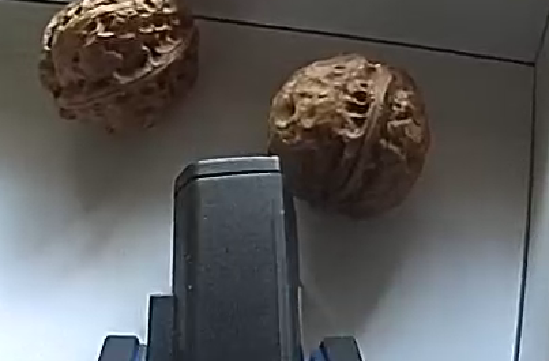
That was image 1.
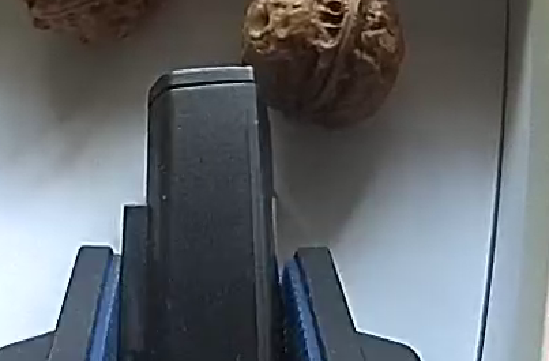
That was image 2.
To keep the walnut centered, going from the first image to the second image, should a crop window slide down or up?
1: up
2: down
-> 1
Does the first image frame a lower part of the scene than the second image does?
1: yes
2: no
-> 2
